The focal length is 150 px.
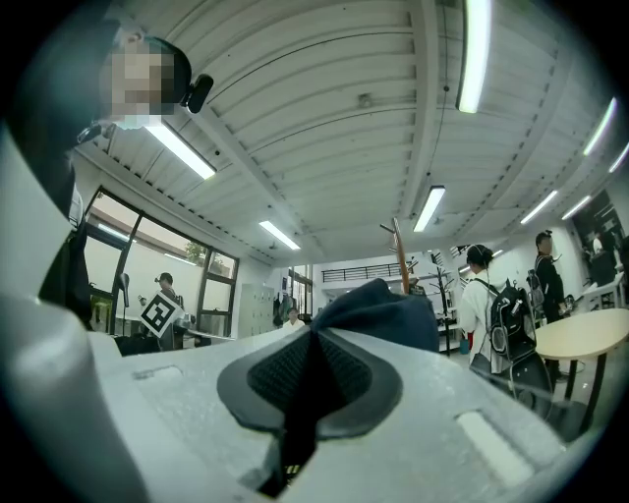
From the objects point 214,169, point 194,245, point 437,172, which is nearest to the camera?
point 214,169

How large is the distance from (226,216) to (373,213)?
2863mm

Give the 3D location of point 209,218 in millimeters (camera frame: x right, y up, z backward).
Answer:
(-2231, 685, -2642)

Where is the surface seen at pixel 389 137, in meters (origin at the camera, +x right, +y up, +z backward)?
(0.786, 1.255, -1.292)

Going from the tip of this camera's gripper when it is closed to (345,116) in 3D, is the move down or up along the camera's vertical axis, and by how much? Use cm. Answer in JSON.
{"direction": "up", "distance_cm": 136.2}

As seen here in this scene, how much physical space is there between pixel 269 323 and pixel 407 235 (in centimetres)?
432.2

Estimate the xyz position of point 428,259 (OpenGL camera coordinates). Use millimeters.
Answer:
(6087, -454, -7102)

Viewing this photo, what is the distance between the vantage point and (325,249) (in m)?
4.172

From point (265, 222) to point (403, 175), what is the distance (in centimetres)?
213.1

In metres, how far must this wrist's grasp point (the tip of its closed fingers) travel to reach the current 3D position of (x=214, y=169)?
1.816

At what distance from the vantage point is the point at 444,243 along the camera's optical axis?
10.983ft

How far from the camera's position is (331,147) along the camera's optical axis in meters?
1.469

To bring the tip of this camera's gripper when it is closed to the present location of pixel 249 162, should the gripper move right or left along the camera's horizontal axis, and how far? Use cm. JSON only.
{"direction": "left", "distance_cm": 79.4}

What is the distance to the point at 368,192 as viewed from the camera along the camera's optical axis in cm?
212.6

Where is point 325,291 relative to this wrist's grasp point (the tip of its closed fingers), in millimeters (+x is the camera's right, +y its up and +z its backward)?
(411, -1929, -7141)

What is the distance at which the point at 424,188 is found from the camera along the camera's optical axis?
76.06 inches

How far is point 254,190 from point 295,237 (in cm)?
157.0

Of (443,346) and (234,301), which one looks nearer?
(443,346)

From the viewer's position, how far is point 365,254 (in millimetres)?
4150

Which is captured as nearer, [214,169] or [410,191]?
[214,169]

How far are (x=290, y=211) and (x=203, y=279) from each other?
8.191 feet

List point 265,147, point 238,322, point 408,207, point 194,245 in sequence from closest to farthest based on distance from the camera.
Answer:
point 265,147 → point 408,207 → point 194,245 → point 238,322

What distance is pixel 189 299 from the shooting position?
2444 mm

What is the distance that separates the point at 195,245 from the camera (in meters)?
2.711

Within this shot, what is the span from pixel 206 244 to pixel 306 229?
233.5 centimetres

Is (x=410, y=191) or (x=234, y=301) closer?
(x=410, y=191)

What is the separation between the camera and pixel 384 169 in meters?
1.717
